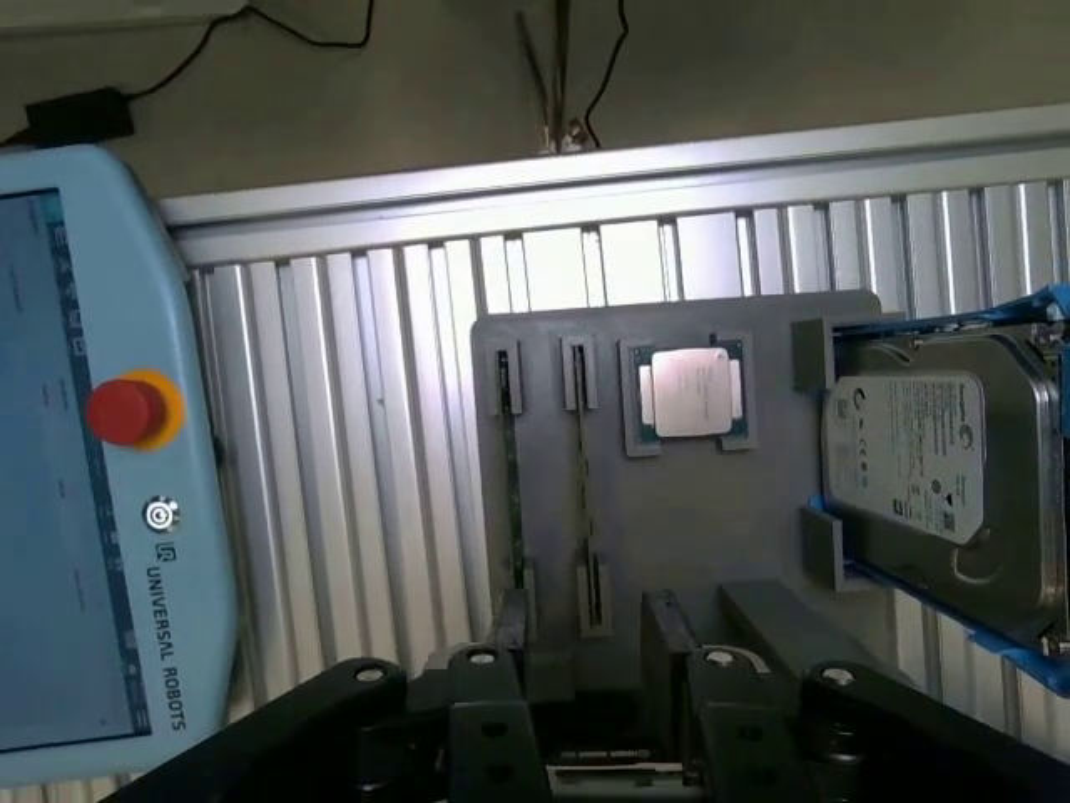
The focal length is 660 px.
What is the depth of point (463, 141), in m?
1.14
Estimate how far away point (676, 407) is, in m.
0.32
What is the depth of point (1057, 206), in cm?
33.4
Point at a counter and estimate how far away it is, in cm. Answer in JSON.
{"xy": [385, 420], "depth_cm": 34.3}
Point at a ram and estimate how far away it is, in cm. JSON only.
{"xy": [582, 477], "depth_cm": 33.1}
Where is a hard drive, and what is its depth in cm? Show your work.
Position in the image: (937, 460)
Edges: (942, 325), (947, 610)
Size in the image = sqrt((947 - 942)^2 + (610 - 325)^2) = 285 px
Physical size: about 10.3 cm
Distance from the camera = focal length * physical size / size in the image = 660 * 10.3 / 285 = 23.9 cm
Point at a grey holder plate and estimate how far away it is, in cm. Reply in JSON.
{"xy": [753, 502], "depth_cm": 33.3}
